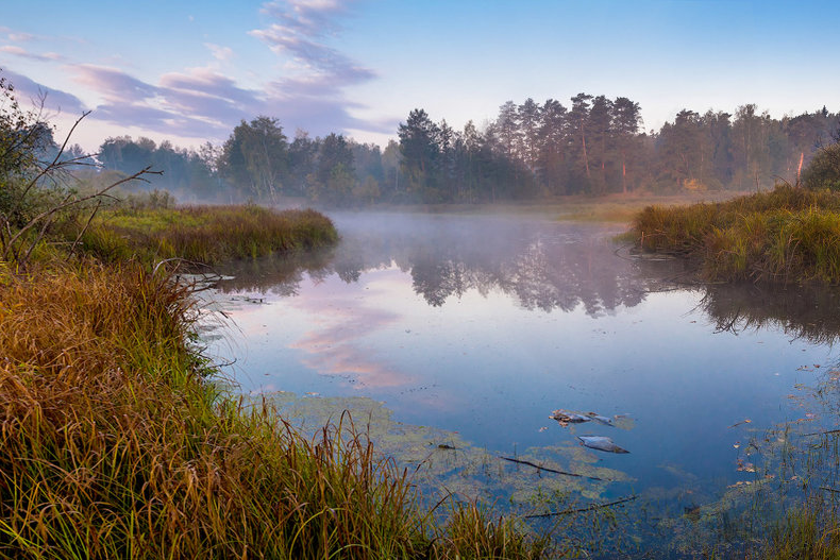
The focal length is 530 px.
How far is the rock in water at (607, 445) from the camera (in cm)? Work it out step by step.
Edges: (580, 444), (630, 451)
Actual size ≈ 32.5 cm
Size in the image = √((630 - 580)² + (451 - 444)²) = 50 px
Depth = focal length × actual size / size in the image = 530 × 32.5 / 50 = 344.5 cm
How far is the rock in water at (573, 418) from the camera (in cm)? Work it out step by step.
Edges: (550, 415), (590, 421)
Actual size ≈ 29.5 cm
Size in the image = √((590 - 550)² + (421 - 415)²) = 40 px
Depth = focal length × actual size / size in the image = 530 × 29.5 / 40 = 390.9 cm
